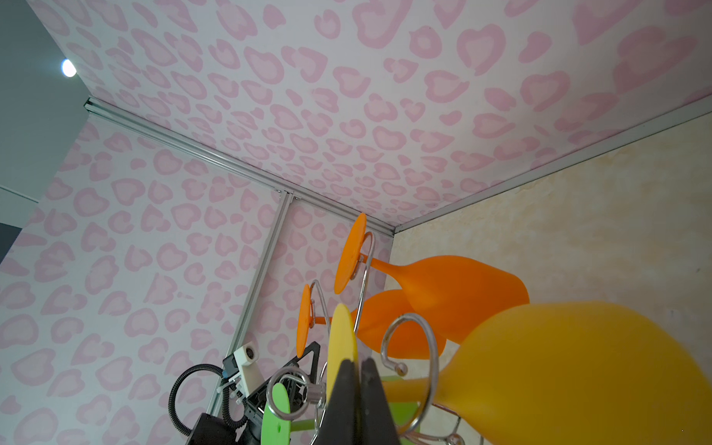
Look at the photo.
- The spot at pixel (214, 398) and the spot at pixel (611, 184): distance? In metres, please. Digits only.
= 0.928
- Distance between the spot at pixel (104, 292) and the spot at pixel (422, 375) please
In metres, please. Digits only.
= 0.804
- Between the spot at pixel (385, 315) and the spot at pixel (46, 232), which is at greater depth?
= spot at pixel (46, 232)
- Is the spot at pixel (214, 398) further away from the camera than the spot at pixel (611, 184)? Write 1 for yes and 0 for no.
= 1
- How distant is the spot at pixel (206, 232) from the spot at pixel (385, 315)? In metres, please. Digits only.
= 0.668
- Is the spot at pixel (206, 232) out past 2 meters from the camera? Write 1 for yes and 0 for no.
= 0
